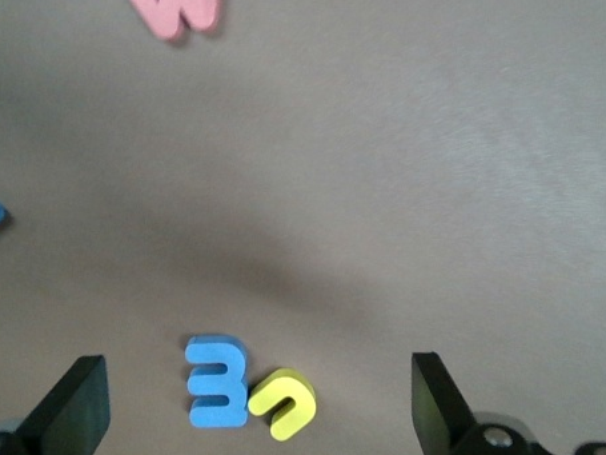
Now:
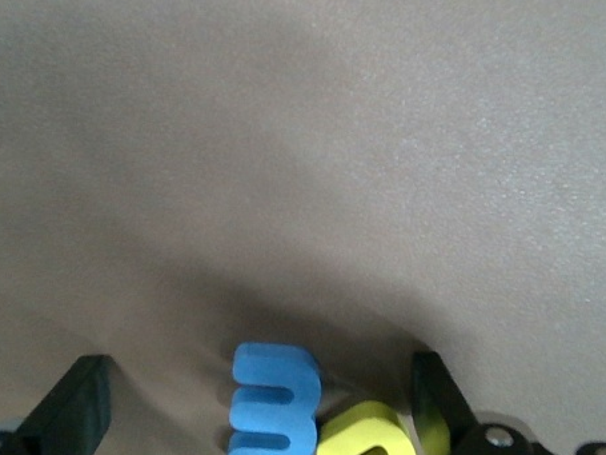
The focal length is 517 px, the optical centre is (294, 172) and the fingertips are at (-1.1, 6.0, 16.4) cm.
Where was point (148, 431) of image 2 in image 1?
[136, 403]
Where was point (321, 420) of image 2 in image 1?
[252, 384]
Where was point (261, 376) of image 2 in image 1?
[206, 357]
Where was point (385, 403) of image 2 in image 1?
[293, 368]
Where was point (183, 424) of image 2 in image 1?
[159, 396]
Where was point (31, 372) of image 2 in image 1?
[41, 372]
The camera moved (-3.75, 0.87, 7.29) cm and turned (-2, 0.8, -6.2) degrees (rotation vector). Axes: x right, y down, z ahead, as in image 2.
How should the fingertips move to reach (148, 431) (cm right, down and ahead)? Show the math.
Match in image 1: (136, 403)
Lens distortion: small
Corrected for the turn = (136, 403) rotated by (2, -0.8, 6.2) degrees = (108, 364)
Disparity in y = 364 - 431 = -67 px
Pixels from centre = 364 - 172 = 192 px
Depth = (focal length * move down - pixels from centre * move ahead) / disparity = (517 * 0.87 - 192 * 7.29) / (-67) = (449.79 - 1399.68) / (-67) = -949.89 / (-67) = 14.2 cm
Right of the camera = (x - centre x) * depth / focal length = (148 - 294) * 14.2 / 517 = -4.0 cm
Down from the camera = (y - centre y) * depth / focal length = (431 - 172) * 14.2 / 517 = 7.1 cm
From the fingertips = (right, down, depth) - fingertips = (-4.0, 7.1, 14.2) - (-1.1, 6.0, 16.4) = (-2.9, 1.1, -2.2) cm
Between the fingers? maybe
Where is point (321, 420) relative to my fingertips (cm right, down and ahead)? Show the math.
Match in image 1: (252, 384)
Lens distortion: small
Corrected for the turn = (252, 384) rotated by (2, -0.8, 6.2) degrees = (224, 357)
Disparity in x = 224 - 321 = -97 px
Pixels from centre = 224 - 294 = -70 px
Depth = (focal length * move right - pixels from centre * move ahead) / disparity = (517 * (-3.75) - (-70) * 7.29) / (-97) = (-1938.75 - (-510.3)) / (-97) = -1428.45 / (-97) = 14.7 cm
Right of the camera = (x - centre x) * depth / focal length = (321 - 294) * 14.7 / 517 = 0.8 cm
Down from the camera = (y - centre y) * depth / focal length = (420 - 172) * 14.7 / 517 = 7.1 cm
From the fingertips = (right, down, depth) - fingertips = (0.8, 7.1, 14.7) - (-1.1, 6.0, 16.4) = (1.9, 1.1, -1.7) cm
Between the fingers? yes
